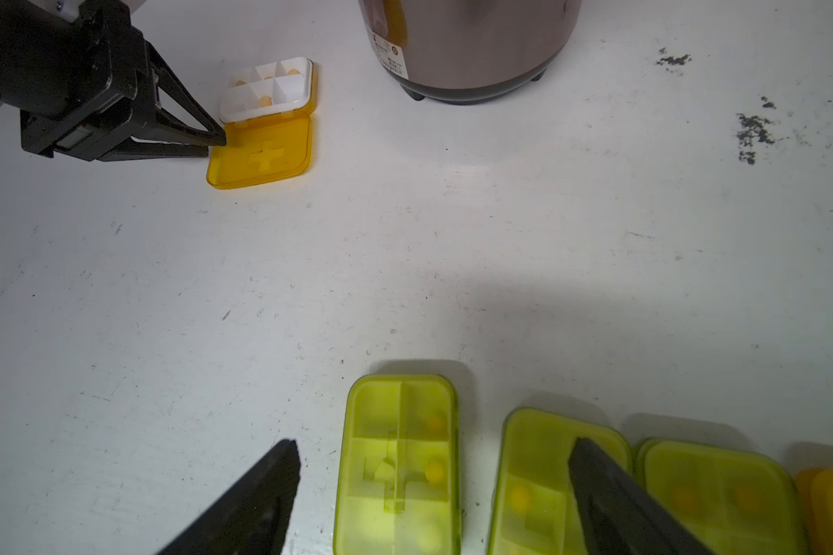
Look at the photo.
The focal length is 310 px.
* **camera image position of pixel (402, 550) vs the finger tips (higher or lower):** lower
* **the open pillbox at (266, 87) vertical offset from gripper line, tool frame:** up: 11 centimetres
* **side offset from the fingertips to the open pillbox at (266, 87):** left: 17 centimetres
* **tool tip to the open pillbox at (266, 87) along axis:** 29 centimetres
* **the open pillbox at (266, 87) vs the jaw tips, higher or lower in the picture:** higher
